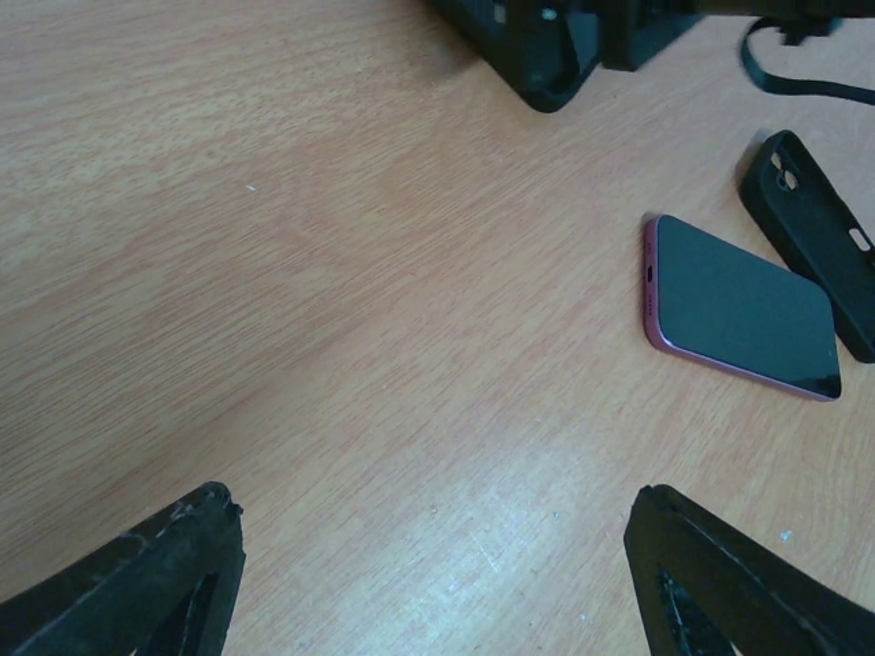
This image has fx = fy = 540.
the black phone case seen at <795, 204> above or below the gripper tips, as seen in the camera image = above
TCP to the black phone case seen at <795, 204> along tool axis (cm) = 26.6
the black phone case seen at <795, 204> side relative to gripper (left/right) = right
